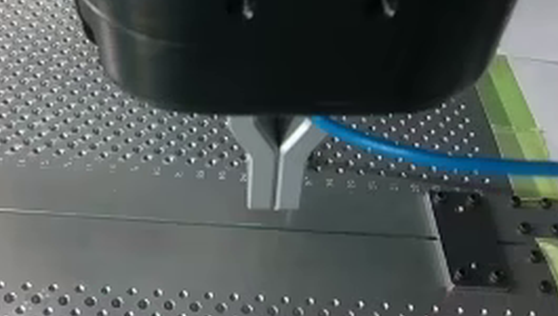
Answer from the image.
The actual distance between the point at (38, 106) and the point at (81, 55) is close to 8.5 cm.
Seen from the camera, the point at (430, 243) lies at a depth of 56.6 cm.
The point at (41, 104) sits 60.5 cm from the camera.
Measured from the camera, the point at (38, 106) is 60.3 cm away.
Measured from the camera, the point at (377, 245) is 55.6 cm away.
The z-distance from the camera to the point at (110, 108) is 61.6 cm.
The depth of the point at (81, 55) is 66.0 cm.
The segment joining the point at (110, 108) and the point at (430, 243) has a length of 32.4 cm.
